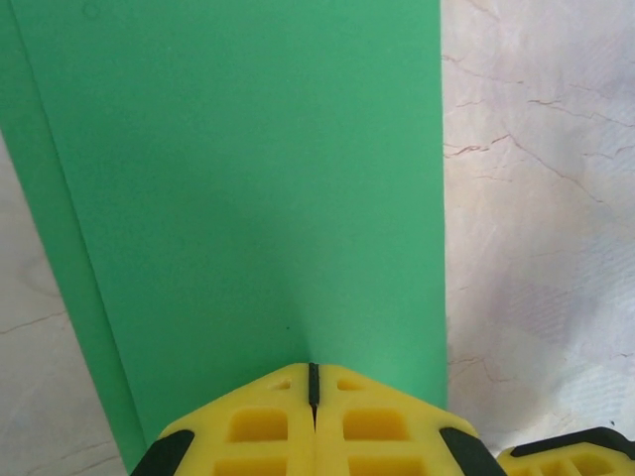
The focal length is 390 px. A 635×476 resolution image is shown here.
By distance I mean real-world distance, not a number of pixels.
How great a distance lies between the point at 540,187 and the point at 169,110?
142 millimetres

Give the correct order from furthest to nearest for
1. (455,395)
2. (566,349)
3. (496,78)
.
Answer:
(566,349) > (455,395) > (496,78)

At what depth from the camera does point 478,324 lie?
5.83 inches

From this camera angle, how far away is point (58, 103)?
6.3cm

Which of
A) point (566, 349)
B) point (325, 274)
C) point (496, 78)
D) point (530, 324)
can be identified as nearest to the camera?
point (325, 274)

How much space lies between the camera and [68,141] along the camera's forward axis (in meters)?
0.065

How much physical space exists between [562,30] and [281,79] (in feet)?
0.387

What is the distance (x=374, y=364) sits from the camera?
0.394 feet

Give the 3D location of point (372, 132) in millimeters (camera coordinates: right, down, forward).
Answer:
(16, -28, 101)

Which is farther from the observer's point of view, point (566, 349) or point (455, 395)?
point (566, 349)

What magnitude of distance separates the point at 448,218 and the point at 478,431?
0.336ft

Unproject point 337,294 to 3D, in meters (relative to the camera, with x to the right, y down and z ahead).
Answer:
(0.007, 0.015, 0.106)

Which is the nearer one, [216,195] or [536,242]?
[216,195]

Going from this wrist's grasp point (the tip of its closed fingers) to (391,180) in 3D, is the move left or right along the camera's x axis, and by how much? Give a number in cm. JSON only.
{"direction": "right", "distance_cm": 2.1}

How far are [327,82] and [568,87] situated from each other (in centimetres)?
11.4

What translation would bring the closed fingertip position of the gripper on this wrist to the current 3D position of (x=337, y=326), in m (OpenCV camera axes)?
(0.006, -0.011, 0.016)

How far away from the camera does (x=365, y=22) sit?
9.3 cm

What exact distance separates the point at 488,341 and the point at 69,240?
148mm

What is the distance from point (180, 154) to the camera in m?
0.076

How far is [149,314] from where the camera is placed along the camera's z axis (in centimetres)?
7.9

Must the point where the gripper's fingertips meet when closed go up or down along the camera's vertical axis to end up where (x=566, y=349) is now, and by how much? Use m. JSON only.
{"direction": "down", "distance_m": 0.022}

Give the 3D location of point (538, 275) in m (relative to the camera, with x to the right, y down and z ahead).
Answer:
(0.097, 0.015, 0.166)

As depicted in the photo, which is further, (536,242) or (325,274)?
(536,242)

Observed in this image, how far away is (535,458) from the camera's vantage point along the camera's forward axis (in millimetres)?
138

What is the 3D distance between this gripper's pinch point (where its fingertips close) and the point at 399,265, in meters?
0.044

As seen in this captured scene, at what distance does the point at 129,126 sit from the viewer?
0.070m

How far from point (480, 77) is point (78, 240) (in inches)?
4.65
